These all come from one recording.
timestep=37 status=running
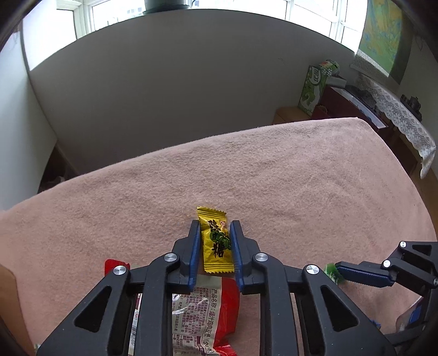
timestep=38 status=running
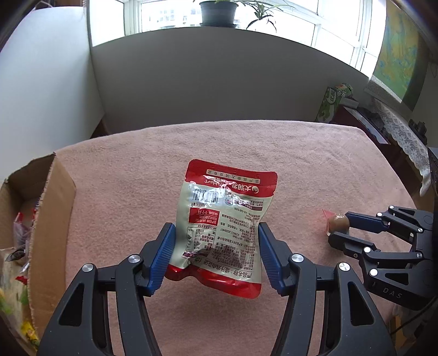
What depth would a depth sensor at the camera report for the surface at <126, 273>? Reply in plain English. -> It's 6.1 centimeters away.
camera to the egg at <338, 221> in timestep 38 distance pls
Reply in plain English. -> The camera is 13.9 centimeters from the egg at <338, 221> in timestep 38.
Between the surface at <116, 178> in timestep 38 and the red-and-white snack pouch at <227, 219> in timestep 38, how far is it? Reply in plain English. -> Roughly 16.4 centimeters in a straight line.
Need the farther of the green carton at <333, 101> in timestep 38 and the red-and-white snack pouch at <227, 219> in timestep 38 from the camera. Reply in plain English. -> the green carton
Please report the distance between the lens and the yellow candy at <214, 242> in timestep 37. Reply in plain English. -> It's about 10.5 centimeters away.
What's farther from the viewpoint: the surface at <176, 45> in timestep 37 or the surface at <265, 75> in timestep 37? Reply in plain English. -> I think the surface at <265, 75> in timestep 37.
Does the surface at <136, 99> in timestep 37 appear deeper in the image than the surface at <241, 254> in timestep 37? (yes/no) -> yes
